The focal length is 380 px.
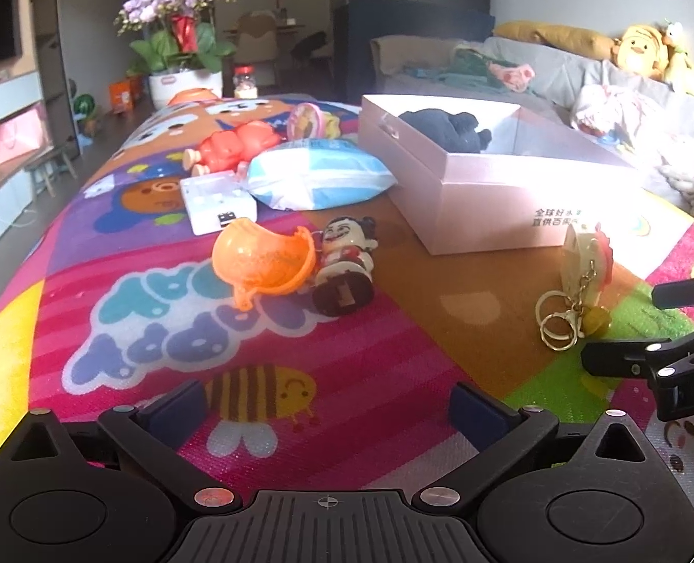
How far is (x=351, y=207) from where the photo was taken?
291 millimetres

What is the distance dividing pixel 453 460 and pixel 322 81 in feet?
12.235

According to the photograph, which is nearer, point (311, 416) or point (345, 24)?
point (311, 416)

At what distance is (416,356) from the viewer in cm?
17.3

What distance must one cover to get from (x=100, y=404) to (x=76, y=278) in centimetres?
10.9

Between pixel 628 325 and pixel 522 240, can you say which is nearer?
pixel 628 325

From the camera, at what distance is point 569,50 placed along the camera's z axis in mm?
1264

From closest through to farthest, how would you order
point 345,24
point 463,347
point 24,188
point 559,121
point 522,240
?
point 463,347 < point 522,240 < point 559,121 < point 24,188 < point 345,24

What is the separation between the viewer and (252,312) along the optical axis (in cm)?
19.4

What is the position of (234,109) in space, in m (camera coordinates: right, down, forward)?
(-0.163, -0.255, 0.504)

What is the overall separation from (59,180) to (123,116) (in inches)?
70.23

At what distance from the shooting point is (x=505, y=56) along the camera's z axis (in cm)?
166.4

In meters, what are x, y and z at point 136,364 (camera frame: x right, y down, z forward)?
(-0.097, 0.039, 0.155)

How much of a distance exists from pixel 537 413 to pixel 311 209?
228mm

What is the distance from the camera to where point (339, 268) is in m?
0.184

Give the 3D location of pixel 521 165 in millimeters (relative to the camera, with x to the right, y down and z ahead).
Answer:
(110, -73, 212)

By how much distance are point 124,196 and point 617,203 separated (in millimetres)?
424

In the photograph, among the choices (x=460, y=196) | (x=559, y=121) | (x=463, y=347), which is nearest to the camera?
(x=463, y=347)

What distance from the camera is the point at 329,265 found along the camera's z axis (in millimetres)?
188

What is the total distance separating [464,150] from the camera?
0.278 meters

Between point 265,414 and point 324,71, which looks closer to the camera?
point 265,414

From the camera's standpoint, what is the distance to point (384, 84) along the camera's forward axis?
186.0 cm

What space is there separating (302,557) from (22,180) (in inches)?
91.97
